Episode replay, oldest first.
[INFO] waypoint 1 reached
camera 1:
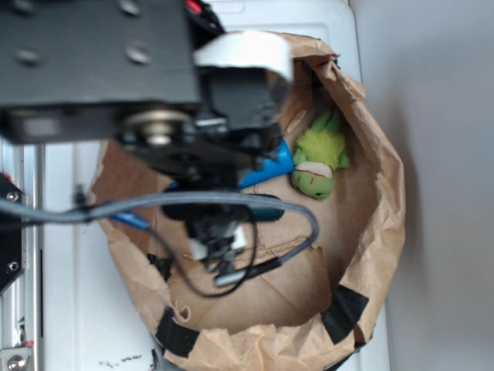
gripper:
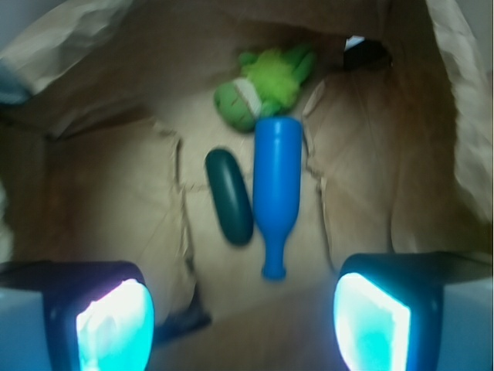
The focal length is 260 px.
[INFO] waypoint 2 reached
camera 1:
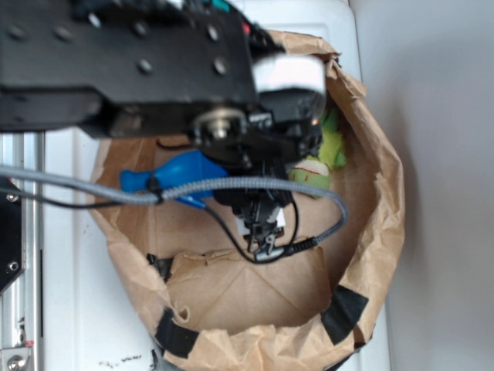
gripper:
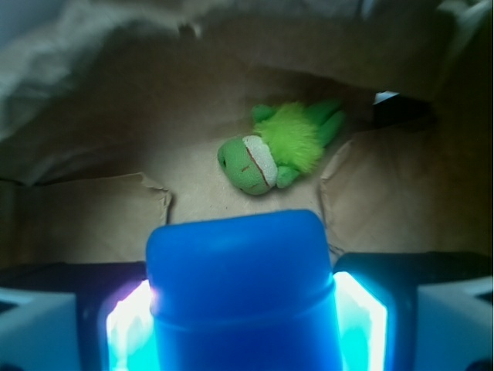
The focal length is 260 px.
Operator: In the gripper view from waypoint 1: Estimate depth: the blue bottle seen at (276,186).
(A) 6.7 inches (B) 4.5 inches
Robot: A
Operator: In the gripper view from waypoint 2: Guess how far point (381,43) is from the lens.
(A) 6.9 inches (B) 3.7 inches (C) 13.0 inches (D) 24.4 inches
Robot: B
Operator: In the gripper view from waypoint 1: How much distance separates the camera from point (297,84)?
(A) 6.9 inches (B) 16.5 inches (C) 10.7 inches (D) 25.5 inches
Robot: A
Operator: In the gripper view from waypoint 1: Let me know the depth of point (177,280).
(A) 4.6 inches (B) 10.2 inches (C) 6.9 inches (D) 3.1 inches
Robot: C
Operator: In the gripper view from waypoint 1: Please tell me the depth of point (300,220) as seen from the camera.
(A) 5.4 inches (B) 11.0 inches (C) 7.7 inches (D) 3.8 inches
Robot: C
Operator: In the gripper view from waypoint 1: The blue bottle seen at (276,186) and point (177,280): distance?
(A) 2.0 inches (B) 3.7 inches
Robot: B
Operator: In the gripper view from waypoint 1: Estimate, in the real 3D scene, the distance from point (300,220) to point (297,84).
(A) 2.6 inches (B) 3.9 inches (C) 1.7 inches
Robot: B
